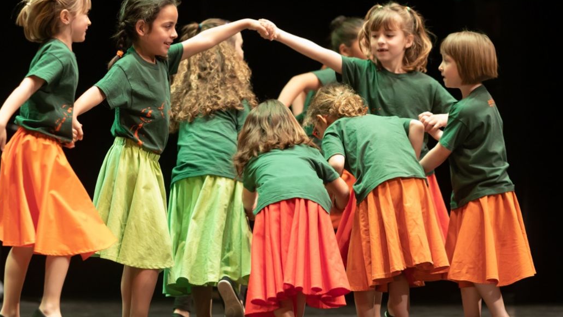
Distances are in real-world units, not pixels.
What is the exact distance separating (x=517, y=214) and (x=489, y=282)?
1.04 feet

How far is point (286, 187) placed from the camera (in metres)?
5.77

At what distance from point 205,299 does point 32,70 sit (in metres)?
1.62

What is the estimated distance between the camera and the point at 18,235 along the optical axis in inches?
210

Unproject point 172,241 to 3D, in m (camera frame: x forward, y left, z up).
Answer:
(6.85, 0.44, -0.33)

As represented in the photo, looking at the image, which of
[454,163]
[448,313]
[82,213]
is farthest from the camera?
[448,313]

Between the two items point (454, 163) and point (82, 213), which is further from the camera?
point (454, 163)

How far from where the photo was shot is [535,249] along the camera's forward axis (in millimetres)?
11211

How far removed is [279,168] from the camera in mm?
5883

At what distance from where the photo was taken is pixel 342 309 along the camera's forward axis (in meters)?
10.4

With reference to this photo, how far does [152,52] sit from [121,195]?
60cm

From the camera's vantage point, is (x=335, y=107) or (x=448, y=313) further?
(x=448, y=313)

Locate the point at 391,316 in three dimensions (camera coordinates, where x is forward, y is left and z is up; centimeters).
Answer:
(678, -44, -63)

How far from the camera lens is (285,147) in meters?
6.05

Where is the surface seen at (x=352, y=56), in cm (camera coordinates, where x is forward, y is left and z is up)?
(851, -36, 51)

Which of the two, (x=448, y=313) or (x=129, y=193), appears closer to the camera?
(x=129, y=193)

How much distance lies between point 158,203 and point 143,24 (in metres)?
0.67

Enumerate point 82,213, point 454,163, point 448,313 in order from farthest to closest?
point 448,313
point 454,163
point 82,213

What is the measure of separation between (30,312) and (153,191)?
4.05 meters

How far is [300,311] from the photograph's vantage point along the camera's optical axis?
5747mm

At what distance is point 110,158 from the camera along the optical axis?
19.7 ft

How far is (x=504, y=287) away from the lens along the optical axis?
11.6 meters

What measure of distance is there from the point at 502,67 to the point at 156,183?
213 inches
